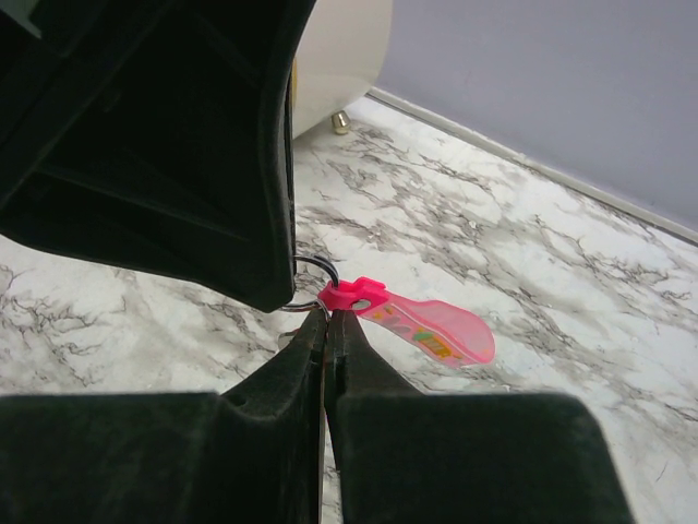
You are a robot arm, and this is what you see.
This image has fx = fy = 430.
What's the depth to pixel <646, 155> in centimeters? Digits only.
50.7

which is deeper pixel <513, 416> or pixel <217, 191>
pixel <217, 191>

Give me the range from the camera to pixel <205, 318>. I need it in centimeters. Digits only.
37.3

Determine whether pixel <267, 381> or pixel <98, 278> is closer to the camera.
pixel <267, 381>

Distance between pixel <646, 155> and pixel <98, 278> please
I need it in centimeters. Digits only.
61.2

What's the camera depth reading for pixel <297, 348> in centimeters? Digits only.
10.4

